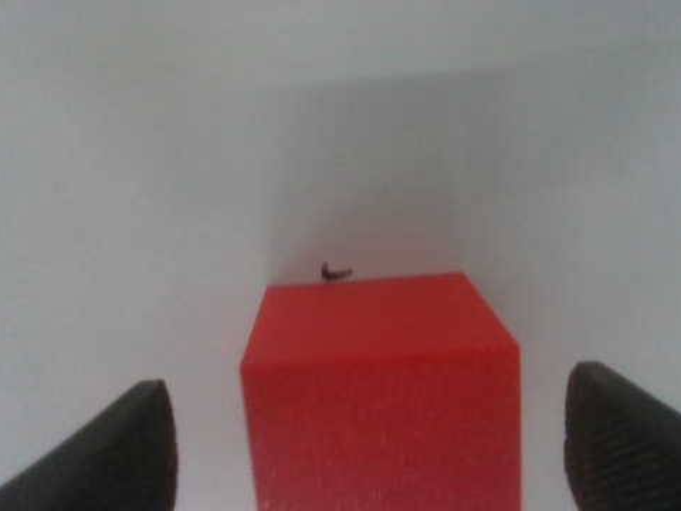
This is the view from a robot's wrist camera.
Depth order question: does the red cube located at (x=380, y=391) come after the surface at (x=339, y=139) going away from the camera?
nope
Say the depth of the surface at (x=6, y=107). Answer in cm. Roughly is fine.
14 cm
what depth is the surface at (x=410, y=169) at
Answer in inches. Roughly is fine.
6 in
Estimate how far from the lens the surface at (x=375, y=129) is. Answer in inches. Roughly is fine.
6 in
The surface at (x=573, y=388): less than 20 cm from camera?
yep
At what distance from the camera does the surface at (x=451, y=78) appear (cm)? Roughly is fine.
14 cm
